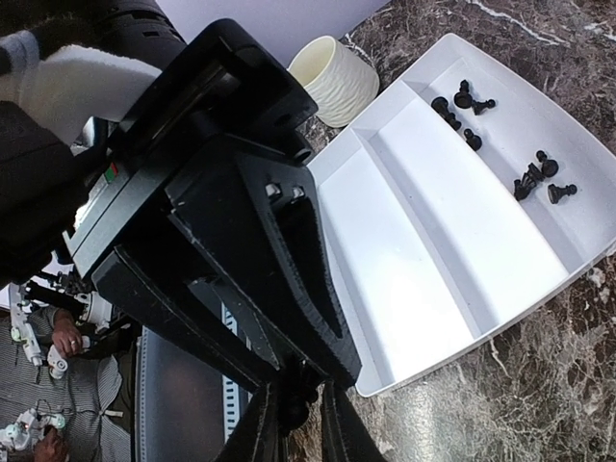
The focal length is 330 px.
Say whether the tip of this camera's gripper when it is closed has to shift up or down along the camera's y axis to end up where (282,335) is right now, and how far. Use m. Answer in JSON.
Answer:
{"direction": "up", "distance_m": 0.024}

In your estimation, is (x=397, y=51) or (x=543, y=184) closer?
(x=543, y=184)

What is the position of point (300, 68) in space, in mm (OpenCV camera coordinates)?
(2, -218, 406)

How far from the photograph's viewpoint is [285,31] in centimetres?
52.7

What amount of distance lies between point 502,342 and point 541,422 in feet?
0.232

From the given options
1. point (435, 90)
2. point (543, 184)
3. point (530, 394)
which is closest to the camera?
point (530, 394)

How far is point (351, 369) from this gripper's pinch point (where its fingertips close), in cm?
1.9

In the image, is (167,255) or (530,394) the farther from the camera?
(530,394)

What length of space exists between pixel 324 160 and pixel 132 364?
0.728 meters

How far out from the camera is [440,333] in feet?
0.811

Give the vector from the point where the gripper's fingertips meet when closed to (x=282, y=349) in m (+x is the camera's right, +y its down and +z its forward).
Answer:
(-0.005, -0.017, 0.001)

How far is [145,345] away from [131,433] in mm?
249

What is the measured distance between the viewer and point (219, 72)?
74 mm

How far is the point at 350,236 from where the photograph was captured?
1.153 ft

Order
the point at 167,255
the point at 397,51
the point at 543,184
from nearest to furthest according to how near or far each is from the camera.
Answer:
the point at 167,255 < the point at 543,184 < the point at 397,51

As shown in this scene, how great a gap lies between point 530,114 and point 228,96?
282 millimetres

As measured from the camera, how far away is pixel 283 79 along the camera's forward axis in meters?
0.088

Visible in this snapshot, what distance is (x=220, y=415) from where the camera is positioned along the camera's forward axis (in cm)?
41.4

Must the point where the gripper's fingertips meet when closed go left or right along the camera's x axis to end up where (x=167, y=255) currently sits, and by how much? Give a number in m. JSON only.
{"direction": "left", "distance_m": 0.038}

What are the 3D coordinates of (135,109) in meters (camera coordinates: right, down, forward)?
(-0.044, -0.033, 0.077)

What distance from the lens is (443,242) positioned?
0.891 feet

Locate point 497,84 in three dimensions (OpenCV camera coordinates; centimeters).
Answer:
(19.8, -14.7, 26.6)

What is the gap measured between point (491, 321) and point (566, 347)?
6.5cm

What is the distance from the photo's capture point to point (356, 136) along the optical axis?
0.356 metres

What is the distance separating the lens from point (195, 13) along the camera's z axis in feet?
1.554

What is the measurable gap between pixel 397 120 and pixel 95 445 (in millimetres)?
1098

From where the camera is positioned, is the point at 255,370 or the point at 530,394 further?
the point at 530,394
